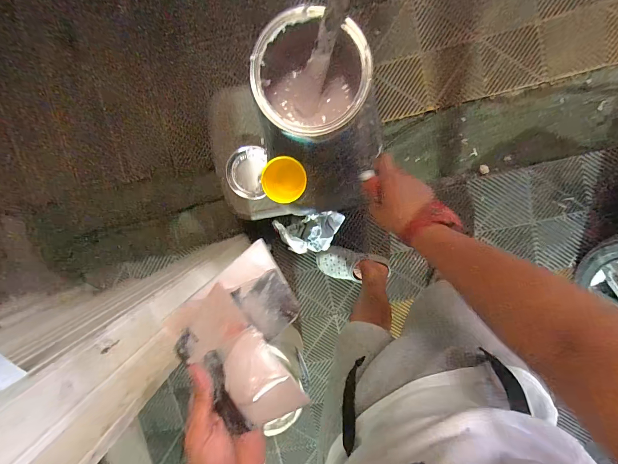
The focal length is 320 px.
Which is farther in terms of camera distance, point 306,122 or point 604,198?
point 604,198

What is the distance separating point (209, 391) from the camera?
33.0 centimetres

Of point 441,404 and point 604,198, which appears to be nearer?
point 441,404

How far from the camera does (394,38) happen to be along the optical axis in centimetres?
115.9

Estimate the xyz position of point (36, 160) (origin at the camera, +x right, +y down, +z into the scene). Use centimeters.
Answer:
(-101.1, -26.6, 119.4)

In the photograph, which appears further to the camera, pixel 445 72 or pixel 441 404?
pixel 445 72

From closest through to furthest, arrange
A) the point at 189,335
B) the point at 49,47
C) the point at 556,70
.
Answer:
the point at 189,335 < the point at 49,47 < the point at 556,70

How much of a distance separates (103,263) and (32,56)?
2.460ft

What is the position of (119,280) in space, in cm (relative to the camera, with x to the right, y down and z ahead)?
(-80.1, 20.7, 136.1)

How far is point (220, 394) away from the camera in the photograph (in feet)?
1.10

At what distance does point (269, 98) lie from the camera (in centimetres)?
53.8

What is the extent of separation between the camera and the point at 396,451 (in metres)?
0.34

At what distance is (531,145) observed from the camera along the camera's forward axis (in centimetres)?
122.0

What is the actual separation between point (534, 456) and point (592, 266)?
3.796 feet

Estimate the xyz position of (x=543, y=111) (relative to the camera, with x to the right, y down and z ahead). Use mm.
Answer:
(861, -444, 1183)

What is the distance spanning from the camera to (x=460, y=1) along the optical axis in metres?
1.10

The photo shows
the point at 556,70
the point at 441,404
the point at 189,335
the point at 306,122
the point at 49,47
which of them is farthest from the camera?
the point at 556,70

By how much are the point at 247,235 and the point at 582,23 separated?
1.37 m

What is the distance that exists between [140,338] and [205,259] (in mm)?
784

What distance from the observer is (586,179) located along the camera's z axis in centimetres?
116.3

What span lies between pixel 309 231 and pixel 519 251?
823 mm

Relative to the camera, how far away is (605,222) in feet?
3.60

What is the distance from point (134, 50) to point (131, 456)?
159.5cm
